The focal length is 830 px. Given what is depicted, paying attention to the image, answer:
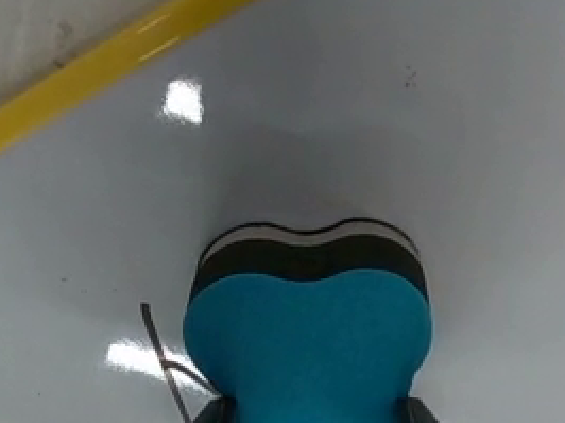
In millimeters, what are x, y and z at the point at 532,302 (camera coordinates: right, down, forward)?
(46, 17, 151)

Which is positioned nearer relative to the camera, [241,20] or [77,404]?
[241,20]

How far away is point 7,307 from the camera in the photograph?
0.522 feet

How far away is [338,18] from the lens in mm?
131

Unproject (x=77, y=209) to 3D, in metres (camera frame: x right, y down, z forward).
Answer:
(-0.036, 0.000, 0.149)

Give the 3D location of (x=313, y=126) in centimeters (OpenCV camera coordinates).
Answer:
(0.5, -1.4, 13.9)

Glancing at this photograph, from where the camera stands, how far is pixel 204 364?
138 millimetres

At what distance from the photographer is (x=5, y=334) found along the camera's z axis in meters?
0.16

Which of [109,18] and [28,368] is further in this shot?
[28,368]

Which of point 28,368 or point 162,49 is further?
point 28,368

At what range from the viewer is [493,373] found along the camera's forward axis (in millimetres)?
158

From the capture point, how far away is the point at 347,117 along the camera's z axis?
13.8 centimetres

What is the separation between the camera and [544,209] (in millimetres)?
142

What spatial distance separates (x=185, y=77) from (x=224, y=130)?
10mm

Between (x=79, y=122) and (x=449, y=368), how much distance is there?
82 millimetres

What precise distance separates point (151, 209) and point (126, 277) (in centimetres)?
1.5

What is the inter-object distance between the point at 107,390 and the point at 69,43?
0.226 ft

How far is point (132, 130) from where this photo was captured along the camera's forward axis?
0.465 ft

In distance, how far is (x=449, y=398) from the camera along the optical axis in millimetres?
162

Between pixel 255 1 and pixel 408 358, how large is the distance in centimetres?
6.1
